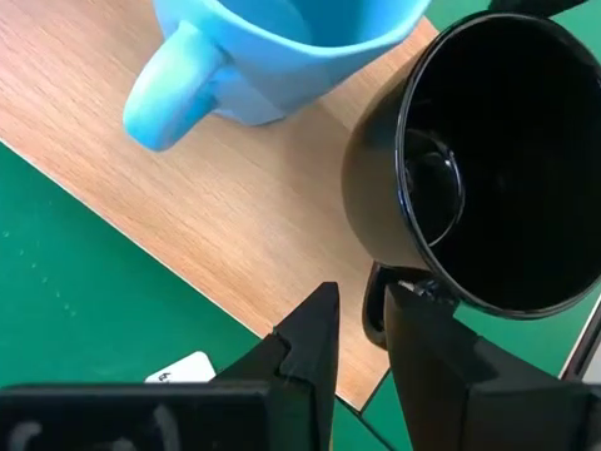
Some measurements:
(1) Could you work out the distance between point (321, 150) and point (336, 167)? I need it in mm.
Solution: The direct distance between point (321, 150) and point (336, 167) works out to 12mm.
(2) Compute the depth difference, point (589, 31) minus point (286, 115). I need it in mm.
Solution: The difference in camera distance, point (589, 31) minus point (286, 115), is 116mm.
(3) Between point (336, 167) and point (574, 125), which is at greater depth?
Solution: In terms of distance to the camera, between point (336, 167) and point (574, 125) the larger belongs to point (336, 167).
